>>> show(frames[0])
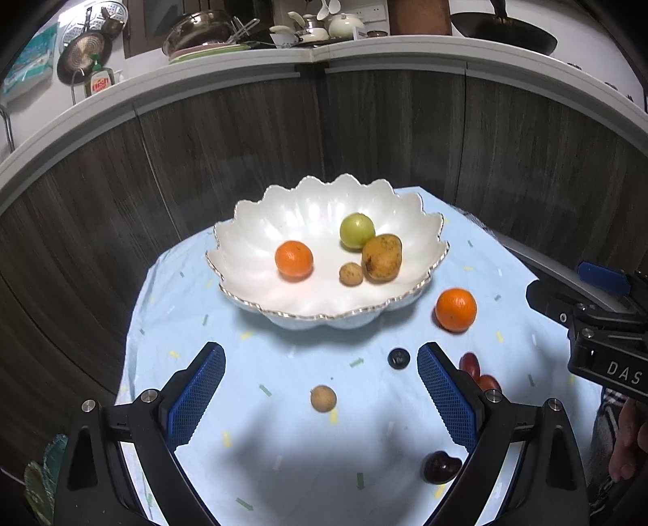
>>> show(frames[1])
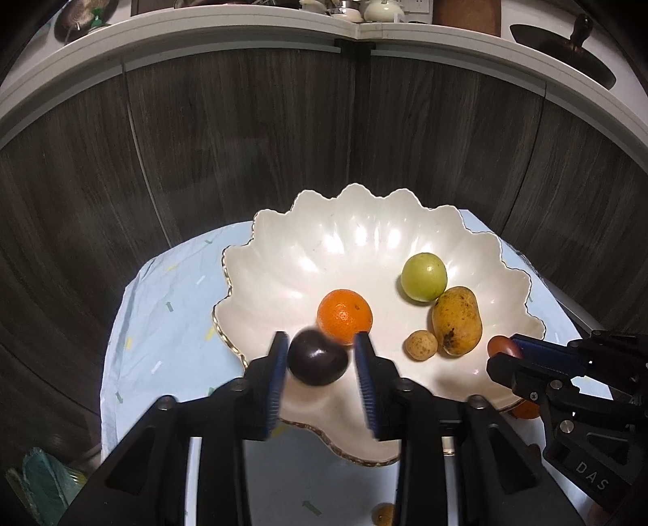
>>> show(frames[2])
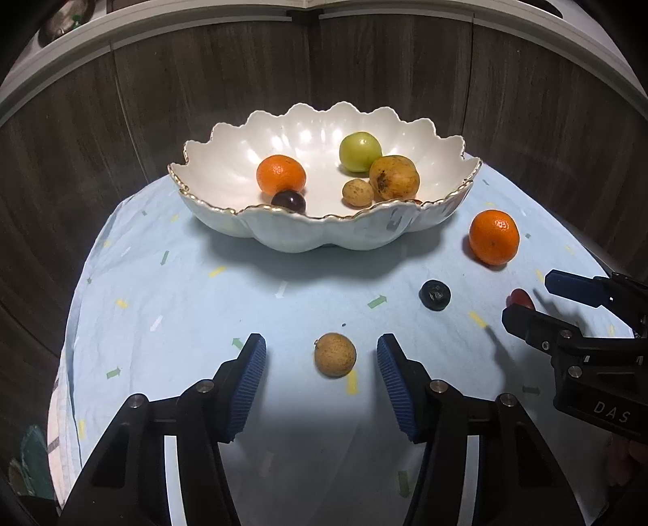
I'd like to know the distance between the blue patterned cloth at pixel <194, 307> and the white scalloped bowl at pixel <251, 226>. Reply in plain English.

From the blue patterned cloth at pixel <194, 307> to the white scalloped bowl at pixel <251, 226> it is 77 millimetres.

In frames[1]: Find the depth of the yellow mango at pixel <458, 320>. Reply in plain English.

The yellow mango at pixel <458, 320> sits 184 millimetres from the camera.

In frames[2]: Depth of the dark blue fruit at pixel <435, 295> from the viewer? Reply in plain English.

Looking through the camera, the dark blue fruit at pixel <435, 295> is about 147 millimetres away.

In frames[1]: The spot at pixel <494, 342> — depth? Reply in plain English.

In camera coordinates, the spot at pixel <494, 342> has a depth of 117 millimetres.

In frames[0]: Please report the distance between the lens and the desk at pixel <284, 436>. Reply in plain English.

The range from the camera to the desk at pixel <284, 436> is 175 millimetres.

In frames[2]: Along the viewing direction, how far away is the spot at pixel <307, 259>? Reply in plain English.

The depth at the spot at pixel <307, 259> is 184 millimetres.

